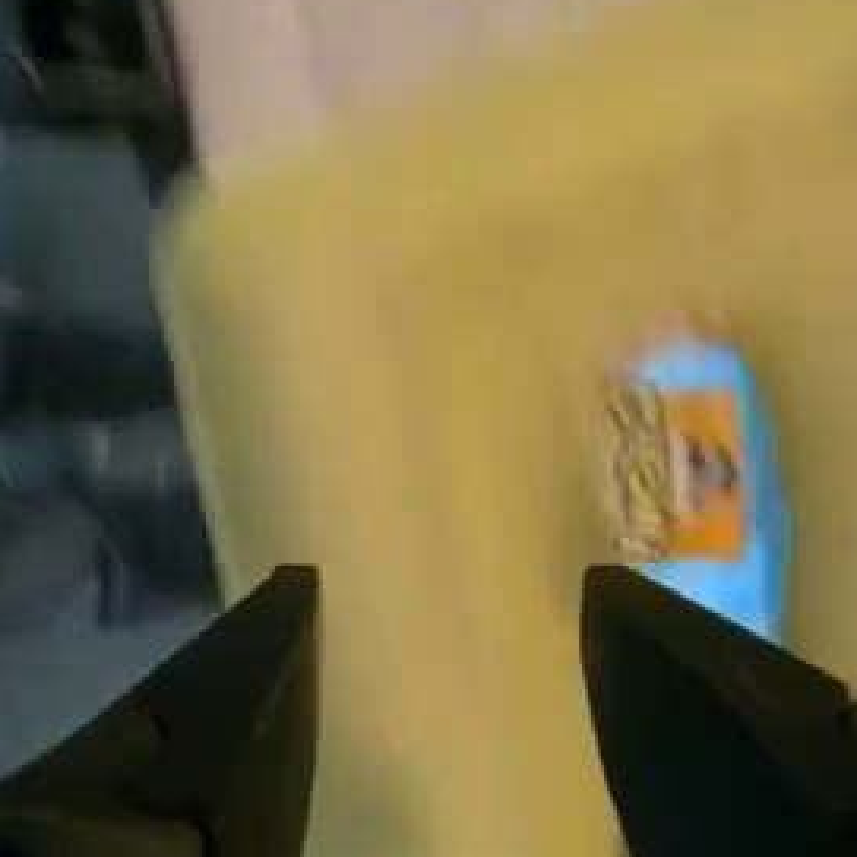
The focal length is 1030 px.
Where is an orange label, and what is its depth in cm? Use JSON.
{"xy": [700, 409], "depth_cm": 18.3}
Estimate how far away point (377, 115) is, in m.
0.24
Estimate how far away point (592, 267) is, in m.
0.21
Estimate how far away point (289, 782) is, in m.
0.08
